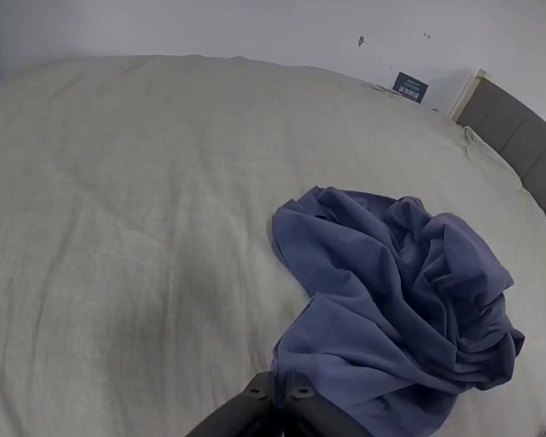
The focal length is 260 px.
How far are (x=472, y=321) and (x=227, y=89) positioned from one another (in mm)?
580

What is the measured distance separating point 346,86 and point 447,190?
52.8 cm

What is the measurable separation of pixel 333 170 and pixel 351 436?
35.1 centimetres

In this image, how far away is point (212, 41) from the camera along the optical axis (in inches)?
32.17

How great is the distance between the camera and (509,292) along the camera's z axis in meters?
0.303

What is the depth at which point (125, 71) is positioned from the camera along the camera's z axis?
0.563 metres

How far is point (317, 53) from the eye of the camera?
2.935 ft

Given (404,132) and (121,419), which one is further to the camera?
(404,132)

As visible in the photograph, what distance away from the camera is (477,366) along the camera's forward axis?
0.483 feet

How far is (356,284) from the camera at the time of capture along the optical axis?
20.9cm

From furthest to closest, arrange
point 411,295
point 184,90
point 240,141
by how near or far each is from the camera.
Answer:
point 184,90 → point 240,141 → point 411,295

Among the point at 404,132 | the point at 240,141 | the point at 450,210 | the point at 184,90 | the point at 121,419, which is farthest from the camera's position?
the point at 404,132

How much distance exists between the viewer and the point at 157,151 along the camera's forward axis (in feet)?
1.032

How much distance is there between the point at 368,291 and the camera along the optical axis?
0.216m

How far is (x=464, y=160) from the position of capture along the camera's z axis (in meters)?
0.621

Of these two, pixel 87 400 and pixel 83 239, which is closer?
pixel 87 400

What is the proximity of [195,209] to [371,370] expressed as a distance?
217 mm

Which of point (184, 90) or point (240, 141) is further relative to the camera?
point (184, 90)

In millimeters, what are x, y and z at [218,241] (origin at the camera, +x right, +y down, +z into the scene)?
(-51, 21, 240)

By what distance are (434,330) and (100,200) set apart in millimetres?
345

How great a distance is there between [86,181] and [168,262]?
15.9 cm

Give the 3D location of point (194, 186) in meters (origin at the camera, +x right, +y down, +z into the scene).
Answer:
(-0.087, -0.038, 0.284)

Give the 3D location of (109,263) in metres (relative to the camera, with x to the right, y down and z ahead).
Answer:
(-0.144, 0.034, 0.198)
